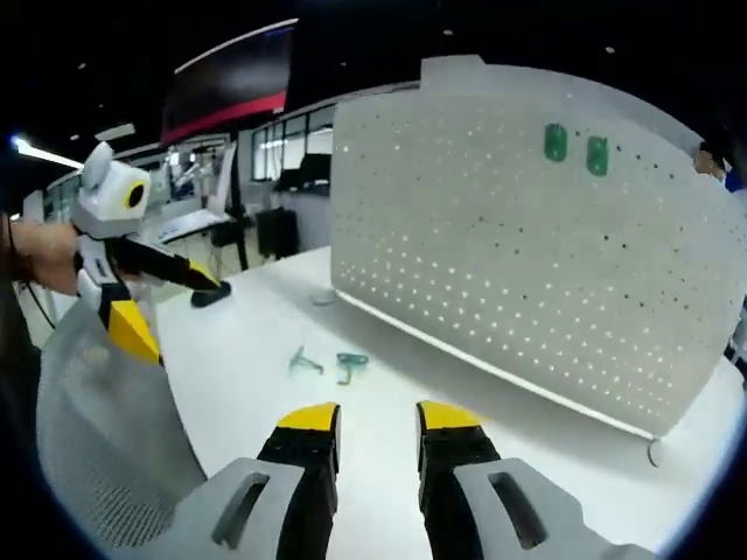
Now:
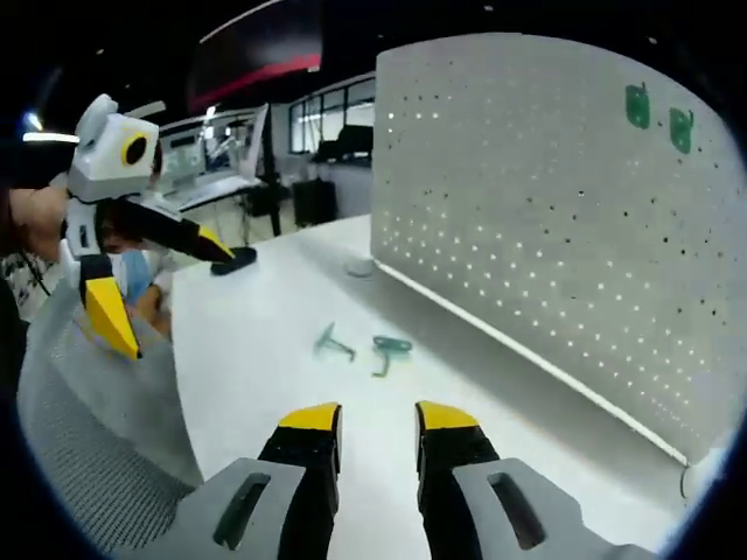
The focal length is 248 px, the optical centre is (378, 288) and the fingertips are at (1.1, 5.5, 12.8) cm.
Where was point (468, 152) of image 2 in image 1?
[415, 188]
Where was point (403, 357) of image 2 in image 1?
[362, 369]
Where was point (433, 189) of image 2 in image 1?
[382, 226]
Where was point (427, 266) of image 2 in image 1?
[379, 293]
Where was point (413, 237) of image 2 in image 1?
[366, 268]
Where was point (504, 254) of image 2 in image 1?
[444, 279]
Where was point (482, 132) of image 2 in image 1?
[427, 169]
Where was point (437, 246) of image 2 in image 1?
[386, 276]
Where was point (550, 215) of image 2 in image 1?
[483, 243]
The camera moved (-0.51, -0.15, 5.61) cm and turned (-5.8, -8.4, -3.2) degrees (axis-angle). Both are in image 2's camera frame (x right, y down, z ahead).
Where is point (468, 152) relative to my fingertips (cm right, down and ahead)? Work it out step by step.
Same point in image 1: (415, 188)
Lens distortion: too large to triangulate
Depth ≈ 23.4 cm
Right of the camera ≈ 10.1 cm
Down from the camera ≈ -15.4 cm
Offset = (right, down, depth) − fingertips = (10.1, -15.4, 23.4) − (1.1, 5.5, 12.8) = (9.0, -20.9, 10.6) cm
Between the fingers? no
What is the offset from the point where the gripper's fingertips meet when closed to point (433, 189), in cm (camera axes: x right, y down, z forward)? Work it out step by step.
Same point in image 1: (382, 226)
Lens distortion: too large to triangulate
Depth ≈ 29.2 cm
Right of the camera ≈ 7.0 cm
Down from the camera ≈ -12.7 cm
Offset = (right, down, depth) − fingertips = (7.0, -12.7, 29.2) − (1.1, 5.5, 12.8) = (5.9, -18.2, 16.4) cm
Between the fingers? no
